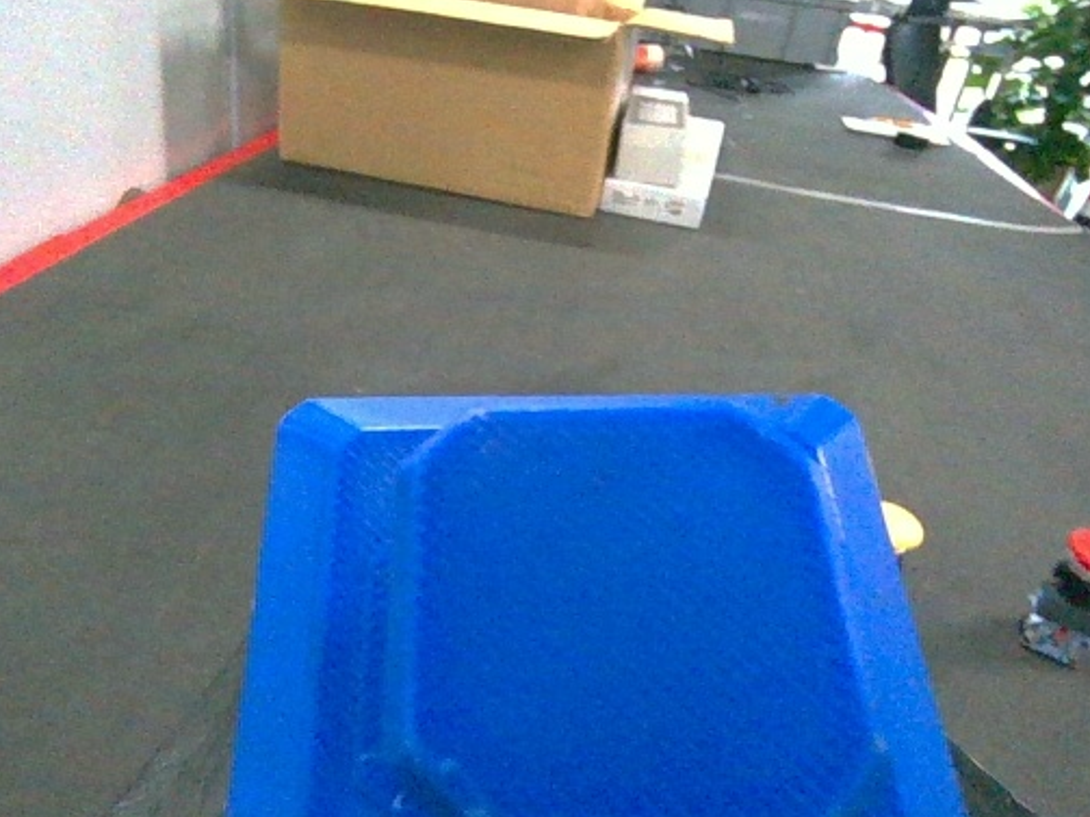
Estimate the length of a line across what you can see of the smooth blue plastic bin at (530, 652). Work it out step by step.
Real size: about 5.1 cm
Opposite edges: (248, 652), (919, 652)
Apparent size = 919 - 248 = 671 px
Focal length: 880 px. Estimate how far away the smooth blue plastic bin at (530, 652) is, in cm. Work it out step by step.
Distance from the camera = focal length * real size / apparent size = 880 * 5.1 / 671 = 6.7 cm
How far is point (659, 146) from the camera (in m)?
1.188
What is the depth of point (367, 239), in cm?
105.3
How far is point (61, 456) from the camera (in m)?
0.620
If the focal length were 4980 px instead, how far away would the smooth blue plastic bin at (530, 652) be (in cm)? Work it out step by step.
Distance from the camera = focal length * real size / apparent size = 4980 * 5.1 / 671 = 37.9 cm
